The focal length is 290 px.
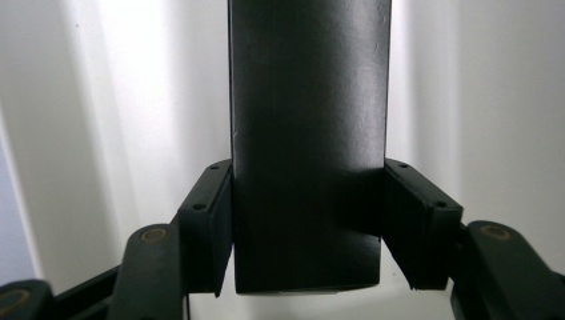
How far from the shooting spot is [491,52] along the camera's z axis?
154 mm

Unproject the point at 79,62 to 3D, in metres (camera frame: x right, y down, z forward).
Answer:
(-0.087, -0.042, 0.123)

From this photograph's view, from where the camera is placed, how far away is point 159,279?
0.177 feet

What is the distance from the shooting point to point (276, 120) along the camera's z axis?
85 mm

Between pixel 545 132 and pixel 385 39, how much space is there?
15.0 cm

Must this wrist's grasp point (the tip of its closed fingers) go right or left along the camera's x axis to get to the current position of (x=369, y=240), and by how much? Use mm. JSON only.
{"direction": "right", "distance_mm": 18}

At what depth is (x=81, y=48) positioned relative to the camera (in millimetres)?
123

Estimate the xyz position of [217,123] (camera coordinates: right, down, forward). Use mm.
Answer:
(-31, -17, 139)

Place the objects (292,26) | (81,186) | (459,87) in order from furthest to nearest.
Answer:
1. (459,87)
2. (81,186)
3. (292,26)

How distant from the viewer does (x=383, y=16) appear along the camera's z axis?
0.083 m

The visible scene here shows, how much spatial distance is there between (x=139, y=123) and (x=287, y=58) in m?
0.085

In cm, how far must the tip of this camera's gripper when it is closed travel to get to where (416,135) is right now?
8.0

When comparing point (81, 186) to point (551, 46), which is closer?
point (81, 186)

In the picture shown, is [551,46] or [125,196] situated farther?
[551,46]

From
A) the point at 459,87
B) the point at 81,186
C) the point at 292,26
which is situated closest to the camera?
the point at 292,26

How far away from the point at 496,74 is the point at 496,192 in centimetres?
6.8

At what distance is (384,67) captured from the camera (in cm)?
8.6

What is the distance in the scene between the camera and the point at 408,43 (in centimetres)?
14.8

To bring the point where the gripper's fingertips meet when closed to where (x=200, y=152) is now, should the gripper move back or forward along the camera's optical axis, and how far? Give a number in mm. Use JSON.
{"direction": "forward", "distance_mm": 27}

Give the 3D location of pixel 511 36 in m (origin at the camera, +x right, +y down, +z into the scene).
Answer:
(0.123, -0.066, 0.155)

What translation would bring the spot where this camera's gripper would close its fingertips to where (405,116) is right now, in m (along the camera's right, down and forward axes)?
(0.057, -0.030, 0.042)

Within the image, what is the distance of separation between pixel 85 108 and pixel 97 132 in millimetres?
11

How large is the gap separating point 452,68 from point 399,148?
1.99 inches

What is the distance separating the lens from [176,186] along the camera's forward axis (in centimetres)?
14.0

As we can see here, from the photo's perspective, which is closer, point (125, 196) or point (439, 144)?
point (125, 196)

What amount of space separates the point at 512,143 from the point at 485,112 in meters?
0.026

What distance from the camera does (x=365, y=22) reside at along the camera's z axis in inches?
3.28
